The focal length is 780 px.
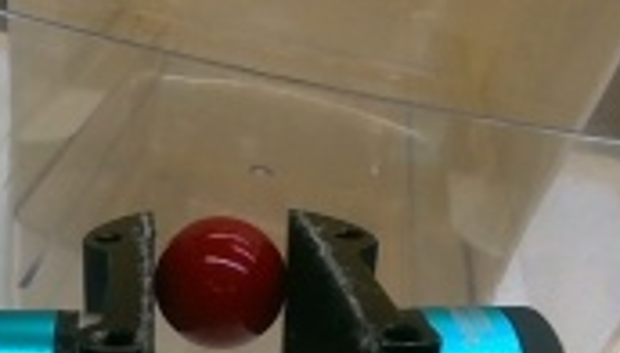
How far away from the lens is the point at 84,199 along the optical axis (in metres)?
0.126

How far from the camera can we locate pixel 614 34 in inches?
6.77

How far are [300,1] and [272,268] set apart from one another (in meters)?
0.221

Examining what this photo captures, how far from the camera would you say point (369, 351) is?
3.18 inches

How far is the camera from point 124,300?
85 mm

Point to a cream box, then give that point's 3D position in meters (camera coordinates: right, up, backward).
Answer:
(387, 37), at (0.028, 0.052, -0.320)

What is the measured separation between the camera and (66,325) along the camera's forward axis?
8.1 cm

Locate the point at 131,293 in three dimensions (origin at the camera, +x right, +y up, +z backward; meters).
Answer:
(-0.020, -0.013, -0.086)

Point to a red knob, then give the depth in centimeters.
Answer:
[214, 286], 10.6 centimeters

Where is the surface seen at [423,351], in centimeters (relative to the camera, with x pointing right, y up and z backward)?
(1.1, -1.7, -8.0)

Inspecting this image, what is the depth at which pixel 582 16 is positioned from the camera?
0.199m

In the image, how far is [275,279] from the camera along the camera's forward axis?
0.370 ft

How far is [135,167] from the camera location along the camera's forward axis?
0.394ft
